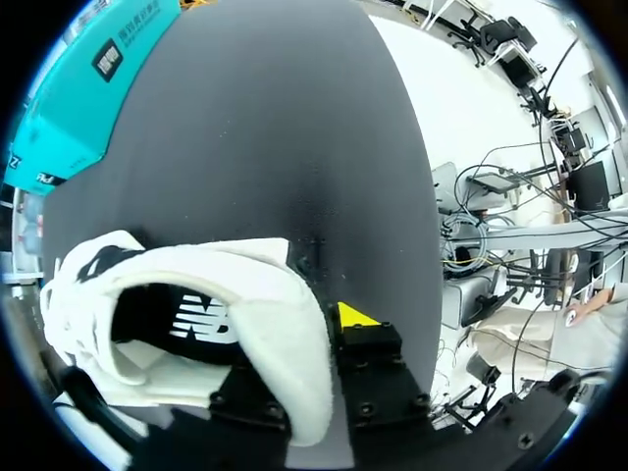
What's the z-distance of the surface at (361, 308) from the camera?
A. 10.1 cm B. 18.4 cm
Answer: B
depth of the shoe located at (245, 287)
A. 4.0 cm B. 14.3 cm C. 7.6 cm D. 26.9 cm
Answer: C
How long would a straight line from the surface at (344, 148) to the shoe located at (245, 287) be?
A. 16.4 cm B. 27.0 cm
Answer: A
how about the surface at (224, 234), is it farther than 20 cm from the camera
A. Yes B. No
Answer: B
